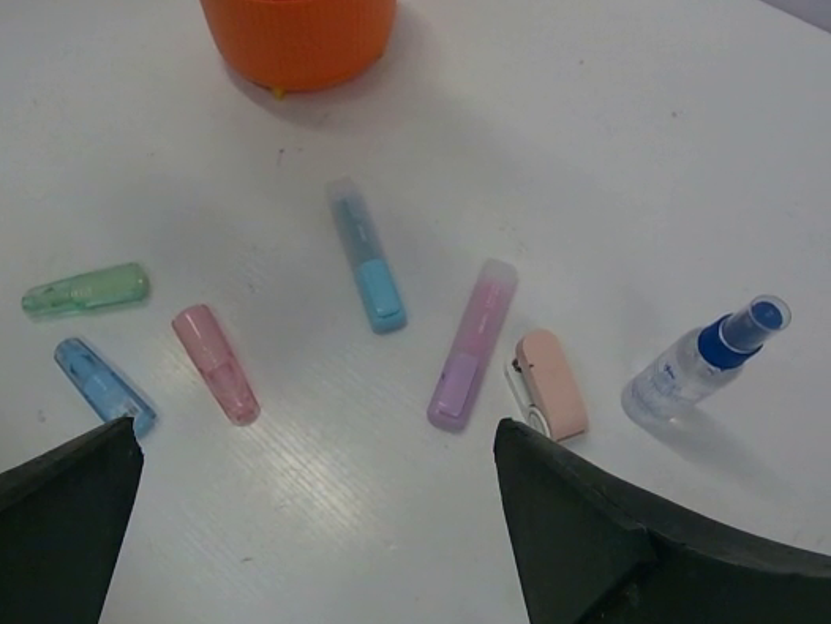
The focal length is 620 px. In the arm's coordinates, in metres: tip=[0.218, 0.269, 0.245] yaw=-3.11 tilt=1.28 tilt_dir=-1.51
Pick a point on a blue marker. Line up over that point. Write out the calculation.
Blue marker: at (379, 296)
Spot straight below the gripper: (360, 547)
Gap right in the picture ≈ 0.014 m
Gap up in the picture ≈ 0.155 m
Picture right, in the arm's axes = (cos(yaw), sin(yaw)) = (cos(-3.11), sin(-3.11)) = (-1.000, -0.032)
Picture up, in the arm's axes = (-sin(yaw), cos(yaw)) = (0.032, -1.000)
Move = gap right × picture right + gap up × picture up = 0.014 × (-1.000, -0.032) + 0.155 × (0.032, -1.000) = (-0.009, -0.155) m
New position = tip + move = (0.218, 0.269) + (-0.009, -0.155) = (0.209, 0.114) m
Distance to move = √((-0.009)² + (-0.155)²) = 0.155 m
Already lined up (within 0.02 m)? 0.155 ≥ 0.02, so no
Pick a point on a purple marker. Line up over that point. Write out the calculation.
Purple marker: at (449, 408)
Spot straight below the gripper: (360, 547)
Gap right in the picture ≈ 0.055 m
Gap up in the picture ≈ 0.079 m
Picture right, in the arm's axes = (cos(yaw), sin(yaw)) = (cos(-3.11), sin(-3.11)) = (-1.000, -0.032)
Picture up, in the arm's axes = (-sin(yaw), cos(yaw)) = (0.032, -1.000)
Move = gap right × picture right + gap up × picture up = 0.055 × (-1.000, -0.032) + 0.079 × (0.032, -1.000) = (-0.052, -0.081) m
New position = tip + move = (0.218, 0.269) + (-0.052, -0.081) = (0.166, 0.188) m
Distance to move = √((-0.052)² + (-0.081)²) = 0.096 m
Already lined up (within 0.02 m)? 0.096 ≥ 0.02, so no
